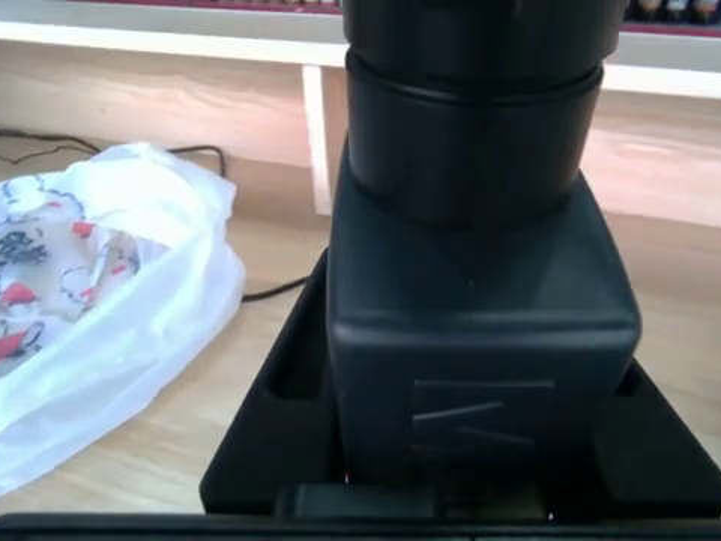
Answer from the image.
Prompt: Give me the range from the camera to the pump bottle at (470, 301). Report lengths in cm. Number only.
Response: 5.9

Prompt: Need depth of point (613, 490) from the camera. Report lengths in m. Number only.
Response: 0.063

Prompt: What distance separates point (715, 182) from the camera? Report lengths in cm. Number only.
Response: 41.5

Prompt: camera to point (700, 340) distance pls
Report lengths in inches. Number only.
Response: 13.2

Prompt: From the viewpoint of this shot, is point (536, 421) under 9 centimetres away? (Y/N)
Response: Y

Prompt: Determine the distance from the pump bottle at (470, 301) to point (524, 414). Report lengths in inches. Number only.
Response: 0.7

